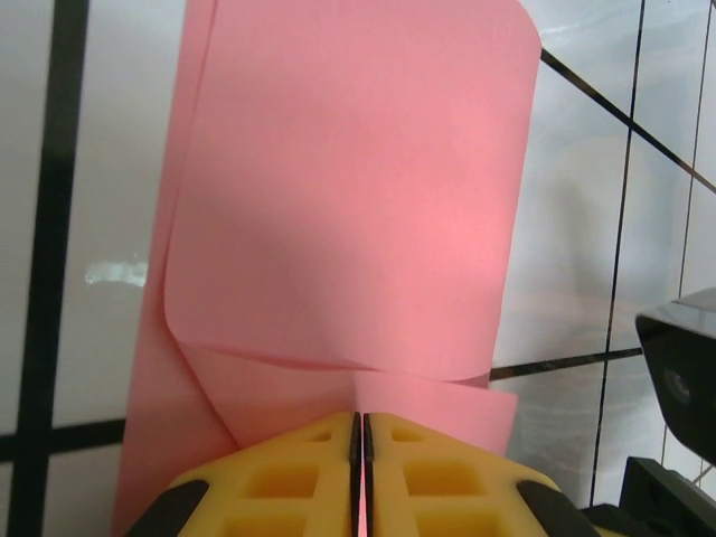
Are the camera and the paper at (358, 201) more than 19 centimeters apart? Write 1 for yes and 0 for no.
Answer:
0
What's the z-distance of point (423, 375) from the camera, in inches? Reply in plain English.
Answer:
In camera coordinates, point (423, 375) has a depth of 4.4 inches.
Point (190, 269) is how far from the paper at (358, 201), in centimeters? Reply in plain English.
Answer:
The actual distance between the paper at (358, 201) and point (190, 269) is close to 3.8 centimeters.
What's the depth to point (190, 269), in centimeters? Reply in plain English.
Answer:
Along the camera's viewing axis, point (190, 269) is 7.3 centimeters out.
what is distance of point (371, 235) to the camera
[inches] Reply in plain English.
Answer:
The estimated depth of point (371, 235) from the camera is 3.8 inches.
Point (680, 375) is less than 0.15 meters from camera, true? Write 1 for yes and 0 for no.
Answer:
1
